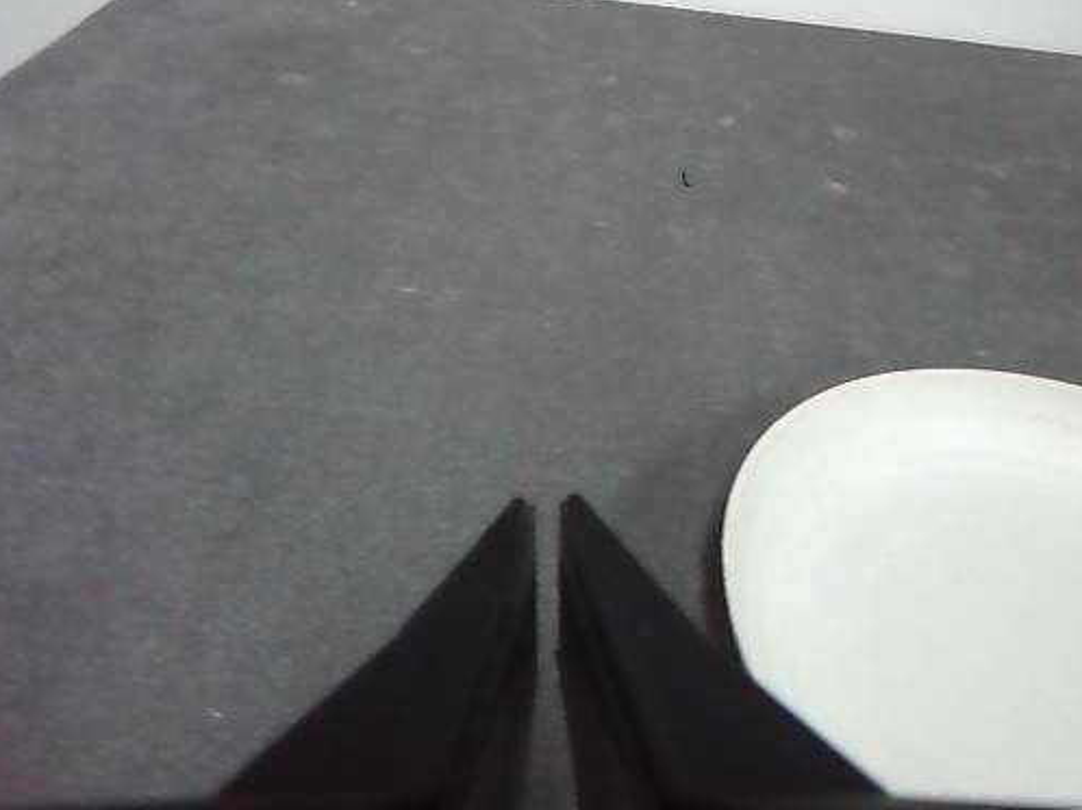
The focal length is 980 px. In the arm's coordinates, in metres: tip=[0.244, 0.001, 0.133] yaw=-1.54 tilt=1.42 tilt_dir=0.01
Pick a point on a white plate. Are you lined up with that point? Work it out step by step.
White plate: at (989, 585)
Going straight down, the gripper lands: below the picture
Error right in the picture ≈ 0.138 m
Error up in the picture ≈ 0.114 m
Picture right, in the arm's axes = (cos(yaw), sin(yaw)) = (cos(-1.54), sin(-1.54)) = (0.031, -1.000)
Picture up, in the arm's axes = (-sin(yaw), cos(yaw)) = (1.000, 0.031)
Move = error right * picture right + error up * picture up = 0.138 * (0.031, -1.000) + 0.114 * (1.000, 0.031) = (0.118, -0.134) m
Target = tip + move = (0.244, 0.001) + (0.118, -0.134) = (0.362, -0.133) m
Distance to move = sqrt(0.118^2 + (-0.134)^2) = 0.179 m
Lined up (within 0.02 m)? 0.179 >= 0.02, so no
